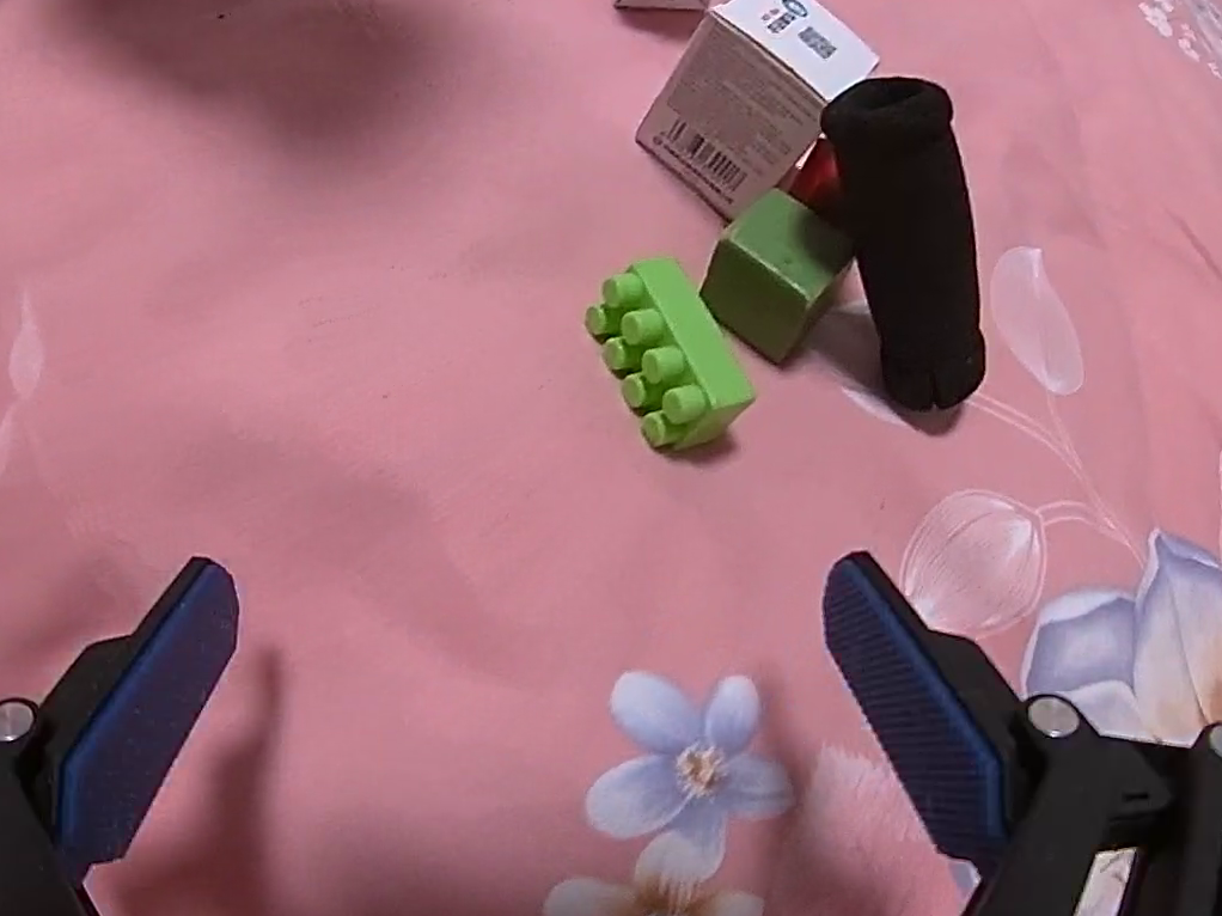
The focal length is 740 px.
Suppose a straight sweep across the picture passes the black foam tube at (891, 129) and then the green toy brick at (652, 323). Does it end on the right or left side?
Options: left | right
left
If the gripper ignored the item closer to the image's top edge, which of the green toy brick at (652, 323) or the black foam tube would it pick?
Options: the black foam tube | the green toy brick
the green toy brick
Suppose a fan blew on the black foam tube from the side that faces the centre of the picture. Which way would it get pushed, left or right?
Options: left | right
right
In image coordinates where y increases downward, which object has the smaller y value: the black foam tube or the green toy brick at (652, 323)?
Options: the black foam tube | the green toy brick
the black foam tube
